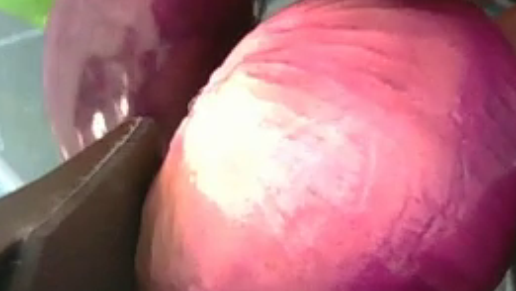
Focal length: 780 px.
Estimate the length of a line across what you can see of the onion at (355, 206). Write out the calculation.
Actual size ≈ 5.1 cm
Edge pixels: (160, 170), (514, 237)
Apparent size = √((514 - 160)² + (237 - 170)²) = 360 px
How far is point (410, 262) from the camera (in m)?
0.10
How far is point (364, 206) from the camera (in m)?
0.10
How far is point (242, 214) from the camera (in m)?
0.10
